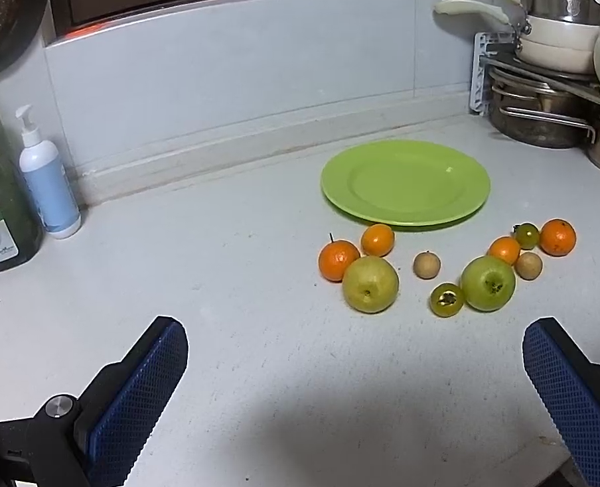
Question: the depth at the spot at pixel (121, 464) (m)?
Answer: around 0.077m

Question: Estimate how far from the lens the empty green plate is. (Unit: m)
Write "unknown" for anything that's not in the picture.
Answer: around 0.519m

